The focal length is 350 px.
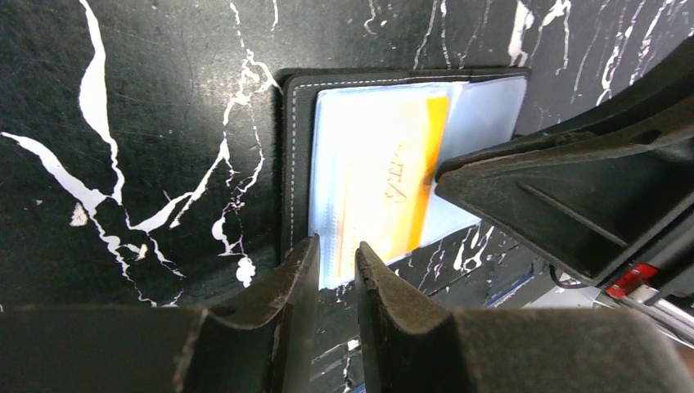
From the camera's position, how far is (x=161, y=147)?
112 mm

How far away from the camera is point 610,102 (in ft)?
0.517

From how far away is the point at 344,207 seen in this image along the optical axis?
15.7 cm

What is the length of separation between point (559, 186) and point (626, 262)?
0.041 m

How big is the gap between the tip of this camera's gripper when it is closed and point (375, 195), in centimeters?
3.1

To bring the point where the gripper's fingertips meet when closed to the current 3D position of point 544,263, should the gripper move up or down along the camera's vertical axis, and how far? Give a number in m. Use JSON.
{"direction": "down", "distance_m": 0.054}

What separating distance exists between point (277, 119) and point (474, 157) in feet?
0.323

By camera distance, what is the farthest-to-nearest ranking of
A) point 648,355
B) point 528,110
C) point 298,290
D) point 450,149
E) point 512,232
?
1. point 528,110
2. point 450,149
3. point 512,232
4. point 298,290
5. point 648,355

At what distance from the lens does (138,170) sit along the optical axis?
11.1 centimetres

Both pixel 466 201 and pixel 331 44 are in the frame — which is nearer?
pixel 331 44

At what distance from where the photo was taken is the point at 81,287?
4.62 inches

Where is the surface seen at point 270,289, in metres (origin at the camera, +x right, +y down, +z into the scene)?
(-0.017, 0.022, 0.088)

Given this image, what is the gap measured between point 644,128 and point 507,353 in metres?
0.148

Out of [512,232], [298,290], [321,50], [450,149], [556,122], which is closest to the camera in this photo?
[298,290]

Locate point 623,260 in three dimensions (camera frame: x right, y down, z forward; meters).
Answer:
(0.117, 0.025, 0.145)

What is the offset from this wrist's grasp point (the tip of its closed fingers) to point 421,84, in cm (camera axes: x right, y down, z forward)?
(3.7, -6.8, 0.5)

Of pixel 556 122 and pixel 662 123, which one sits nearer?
pixel 662 123

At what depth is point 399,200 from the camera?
177 mm

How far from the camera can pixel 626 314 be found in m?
0.033

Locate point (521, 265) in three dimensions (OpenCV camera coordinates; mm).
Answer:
(186, 67, 361)

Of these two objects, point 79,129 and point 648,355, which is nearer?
point 648,355

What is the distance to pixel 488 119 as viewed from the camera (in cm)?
19.1

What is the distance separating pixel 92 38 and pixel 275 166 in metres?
0.068

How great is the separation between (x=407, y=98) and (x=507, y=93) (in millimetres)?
76

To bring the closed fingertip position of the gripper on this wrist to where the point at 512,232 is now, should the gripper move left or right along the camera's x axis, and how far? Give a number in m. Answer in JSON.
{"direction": "right", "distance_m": 0.082}

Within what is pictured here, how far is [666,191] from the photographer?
13.6cm
